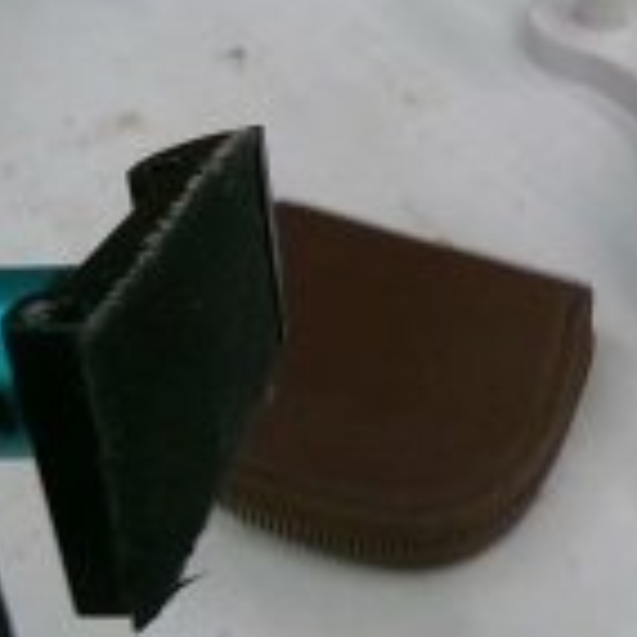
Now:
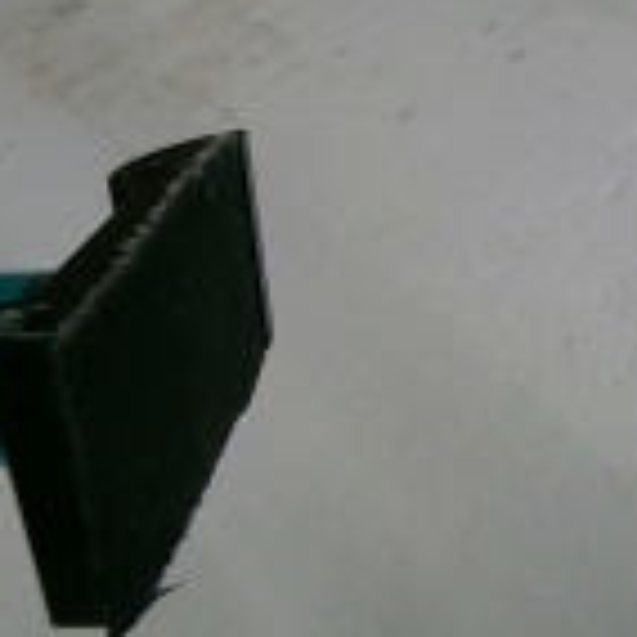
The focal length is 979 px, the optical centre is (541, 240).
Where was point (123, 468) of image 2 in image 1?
on the gripper
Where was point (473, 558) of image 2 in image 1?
out of view
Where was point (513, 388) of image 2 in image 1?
out of view
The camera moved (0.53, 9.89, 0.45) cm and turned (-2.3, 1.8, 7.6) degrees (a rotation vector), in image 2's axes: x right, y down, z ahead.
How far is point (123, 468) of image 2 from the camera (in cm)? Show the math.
In image 1: it moves with the camera, so can't triangulate
Depth ≈ 7.9 cm
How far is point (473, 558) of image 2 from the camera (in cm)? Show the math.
In image 1: out of view, so can't triangulate
Depth ≈ 15.2 cm
